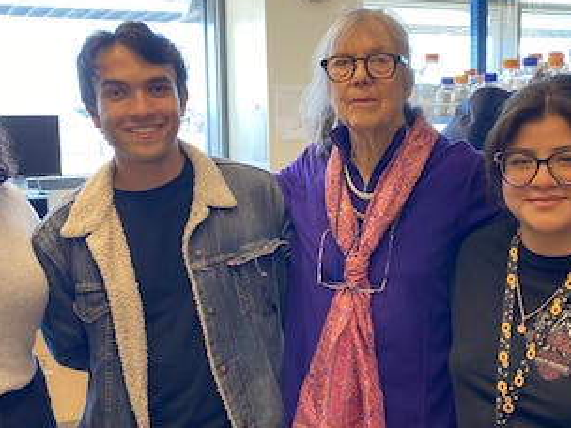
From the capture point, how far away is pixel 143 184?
1.57 m

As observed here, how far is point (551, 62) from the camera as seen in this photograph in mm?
2279

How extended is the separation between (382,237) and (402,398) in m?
0.28

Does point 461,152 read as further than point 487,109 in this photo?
No

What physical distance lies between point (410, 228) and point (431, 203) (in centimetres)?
6

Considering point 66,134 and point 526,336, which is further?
point 66,134

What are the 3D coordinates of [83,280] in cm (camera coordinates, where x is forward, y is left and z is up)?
(153, 37, -12)

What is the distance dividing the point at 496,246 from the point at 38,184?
3.39 m

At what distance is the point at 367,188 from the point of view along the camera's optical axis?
1.47 metres

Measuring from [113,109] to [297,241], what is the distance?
0.41 metres

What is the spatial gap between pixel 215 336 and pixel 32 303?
0.34 metres

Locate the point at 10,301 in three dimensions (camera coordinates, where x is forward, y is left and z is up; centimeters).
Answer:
(148, 49, -15)

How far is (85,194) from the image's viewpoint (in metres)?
1.55

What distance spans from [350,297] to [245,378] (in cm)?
27

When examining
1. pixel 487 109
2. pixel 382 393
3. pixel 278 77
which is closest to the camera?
pixel 382 393

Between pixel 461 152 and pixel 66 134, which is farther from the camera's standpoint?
pixel 66 134

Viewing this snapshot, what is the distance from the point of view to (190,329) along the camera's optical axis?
1.51 metres

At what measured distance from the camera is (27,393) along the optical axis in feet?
5.06

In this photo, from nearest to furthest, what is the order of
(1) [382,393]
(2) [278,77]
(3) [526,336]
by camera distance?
(3) [526,336] < (1) [382,393] < (2) [278,77]

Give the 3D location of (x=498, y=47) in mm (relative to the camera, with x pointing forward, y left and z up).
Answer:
(3541, -950, 742)

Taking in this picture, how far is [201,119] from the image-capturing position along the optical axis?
16.5ft

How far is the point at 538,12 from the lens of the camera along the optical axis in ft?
15.9

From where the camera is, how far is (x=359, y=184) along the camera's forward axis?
148 centimetres
